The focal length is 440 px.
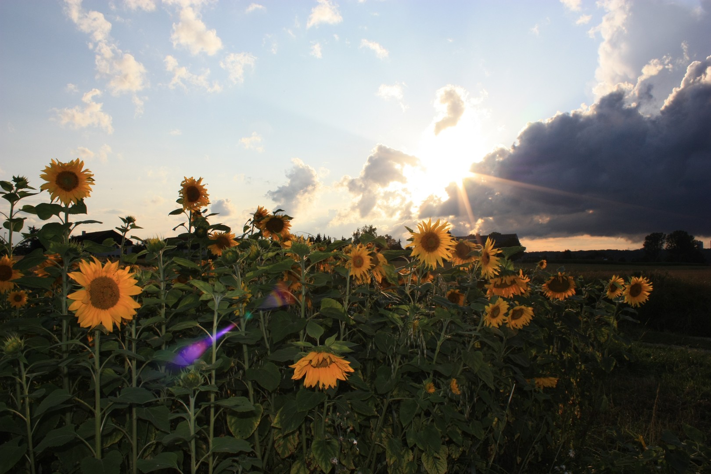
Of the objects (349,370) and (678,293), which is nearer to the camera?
(349,370)

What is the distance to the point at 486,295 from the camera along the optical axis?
3.33m

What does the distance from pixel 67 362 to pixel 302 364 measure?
988 millimetres

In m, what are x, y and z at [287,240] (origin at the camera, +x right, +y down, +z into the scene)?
(-0.52, 0.03, 3.33)

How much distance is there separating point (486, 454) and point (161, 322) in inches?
96.6

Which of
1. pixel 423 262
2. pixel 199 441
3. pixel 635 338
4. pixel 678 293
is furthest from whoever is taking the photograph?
pixel 678 293

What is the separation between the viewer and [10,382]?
8.02 feet

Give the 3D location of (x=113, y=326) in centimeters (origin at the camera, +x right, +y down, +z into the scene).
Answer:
(-138, 51, 250)

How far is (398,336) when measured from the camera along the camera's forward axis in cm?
226

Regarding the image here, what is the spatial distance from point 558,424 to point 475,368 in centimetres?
222

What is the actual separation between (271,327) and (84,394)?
3.93ft

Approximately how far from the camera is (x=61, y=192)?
2.72m

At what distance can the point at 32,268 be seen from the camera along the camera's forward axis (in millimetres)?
3521

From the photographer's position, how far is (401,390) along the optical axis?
2.32 meters

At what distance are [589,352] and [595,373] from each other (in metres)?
0.33

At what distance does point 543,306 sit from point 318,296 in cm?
183

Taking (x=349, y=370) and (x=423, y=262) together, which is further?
(x=423, y=262)

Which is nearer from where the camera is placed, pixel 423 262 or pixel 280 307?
pixel 280 307

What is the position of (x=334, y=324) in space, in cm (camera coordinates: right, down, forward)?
(-12, 48, 242)

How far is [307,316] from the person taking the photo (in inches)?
92.5

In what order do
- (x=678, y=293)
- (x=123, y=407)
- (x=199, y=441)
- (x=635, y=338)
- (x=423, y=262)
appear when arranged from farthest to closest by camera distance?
(x=678, y=293), (x=635, y=338), (x=423, y=262), (x=199, y=441), (x=123, y=407)

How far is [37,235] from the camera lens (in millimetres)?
2473

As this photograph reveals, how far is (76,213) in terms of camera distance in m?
2.56
